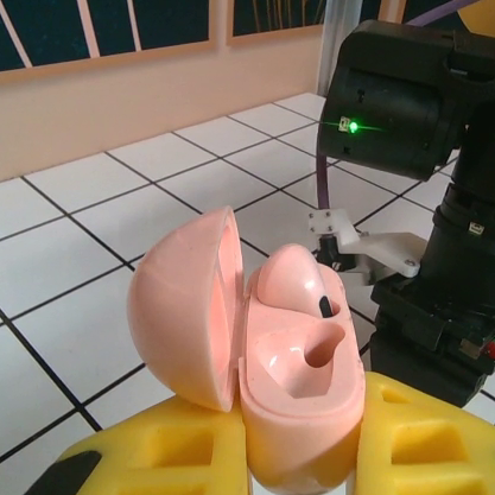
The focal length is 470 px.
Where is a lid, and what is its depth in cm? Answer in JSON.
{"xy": [185, 292], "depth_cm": 6.9}
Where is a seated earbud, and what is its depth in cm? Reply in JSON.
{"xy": [291, 284], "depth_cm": 9.0}
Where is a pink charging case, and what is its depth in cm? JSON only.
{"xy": [207, 337], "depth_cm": 6.4}
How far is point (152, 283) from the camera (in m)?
0.072
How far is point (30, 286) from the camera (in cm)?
37.0
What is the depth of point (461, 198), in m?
0.237
